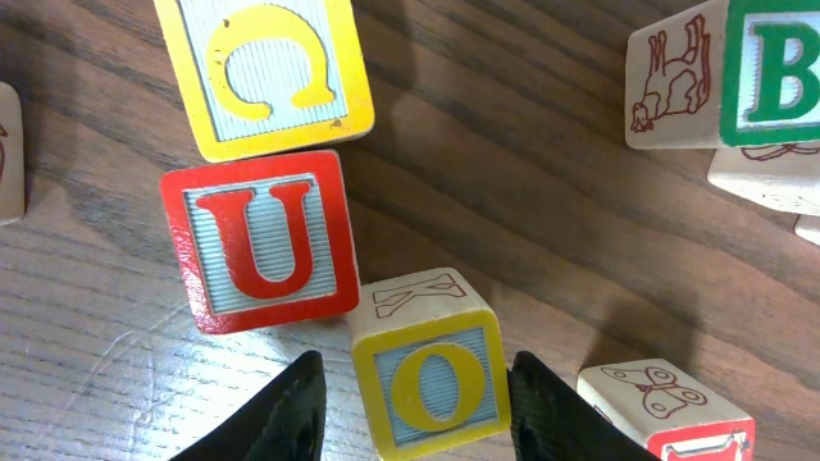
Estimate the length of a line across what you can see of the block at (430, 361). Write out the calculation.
Physical span ~ 2.9 cm
Edge pixels: (357, 379), (502, 345)
Span in the image = sqrt((502 - 357)**2 + (379 - 345)**2) = 149 px
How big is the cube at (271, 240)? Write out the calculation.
Physical span ~ 2.9 cm
Edge pixels: (179, 256), (349, 227)
Span in the image = sqrt((349 - 179)**2 + (256 - 227)**2) = 172 px
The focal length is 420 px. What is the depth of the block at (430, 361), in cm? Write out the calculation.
Distance = focal length * physical span / span in the image = 420 * 2.9 / 149 = 8.2 cm
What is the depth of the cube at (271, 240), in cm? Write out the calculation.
Distance = focal length * physical span / span in the image = 420 * 2.9 / 172 = 7.1 cm
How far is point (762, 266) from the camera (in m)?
0.130
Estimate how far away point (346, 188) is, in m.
0.104
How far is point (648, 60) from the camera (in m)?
0.101
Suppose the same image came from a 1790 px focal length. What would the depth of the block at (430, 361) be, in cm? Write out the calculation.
Distance = focal length * physical span / span in the image = 1790 * 2.9 / 149 = 34.8 cm
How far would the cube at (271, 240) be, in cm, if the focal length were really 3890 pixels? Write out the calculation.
Distance = focal length * physical span / span in the image = 3890 * 2.9 / 172 = 65.6 cm
